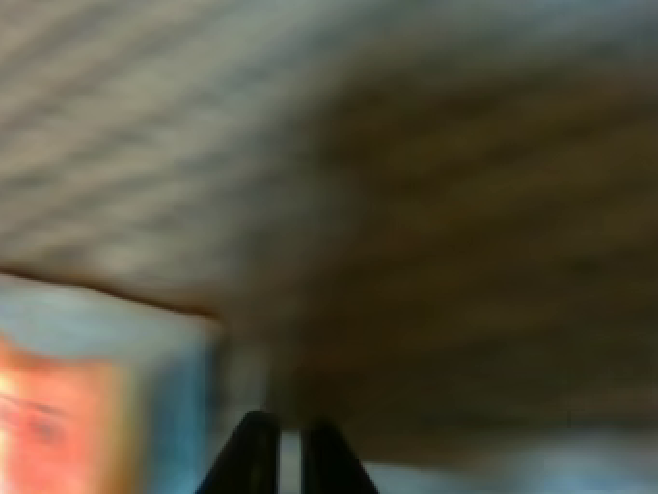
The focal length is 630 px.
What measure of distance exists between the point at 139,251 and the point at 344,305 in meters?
0.035

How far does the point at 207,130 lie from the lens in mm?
93

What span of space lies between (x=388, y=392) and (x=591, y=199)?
0.132ft

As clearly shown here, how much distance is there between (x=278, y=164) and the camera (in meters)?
0.092

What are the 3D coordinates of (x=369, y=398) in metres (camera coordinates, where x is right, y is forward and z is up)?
(0.006, 0.098, -0.023)

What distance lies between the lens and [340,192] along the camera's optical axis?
0.298 ft

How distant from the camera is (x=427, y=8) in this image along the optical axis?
8.2 cm

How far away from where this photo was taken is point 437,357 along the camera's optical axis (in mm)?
93

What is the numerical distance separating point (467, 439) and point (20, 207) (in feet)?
0.270

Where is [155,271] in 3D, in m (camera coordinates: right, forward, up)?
(-0.029, 0.101, -0.004)

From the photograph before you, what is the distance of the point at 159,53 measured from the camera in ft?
0.303

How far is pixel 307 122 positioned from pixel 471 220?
1.06 inches

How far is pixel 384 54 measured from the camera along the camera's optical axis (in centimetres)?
8.5

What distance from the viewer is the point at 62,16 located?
9.5 cm

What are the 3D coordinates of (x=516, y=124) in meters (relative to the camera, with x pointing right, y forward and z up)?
(0.024, 0.083, 0.016)

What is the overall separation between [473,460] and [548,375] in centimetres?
1.8

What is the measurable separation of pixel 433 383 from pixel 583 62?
1.92 inches

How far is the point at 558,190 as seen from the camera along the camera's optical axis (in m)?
0.084
